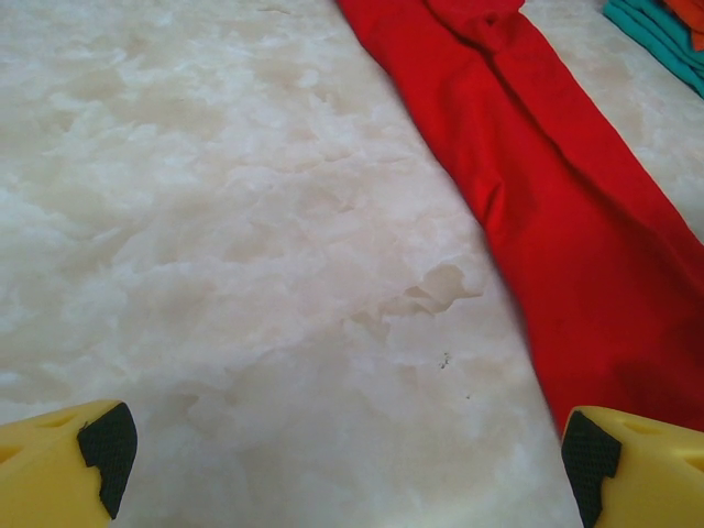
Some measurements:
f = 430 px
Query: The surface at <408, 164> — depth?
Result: The z-distance from the camera to the surface at <408, 164> is 30.5cm.
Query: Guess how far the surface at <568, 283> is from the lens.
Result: Judging by eye, the surface at <568, 283> is 25.6cm from the camera.
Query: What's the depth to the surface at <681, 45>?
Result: In this image, the depth of the surface at <681, 45> is roughly 42.7cm.
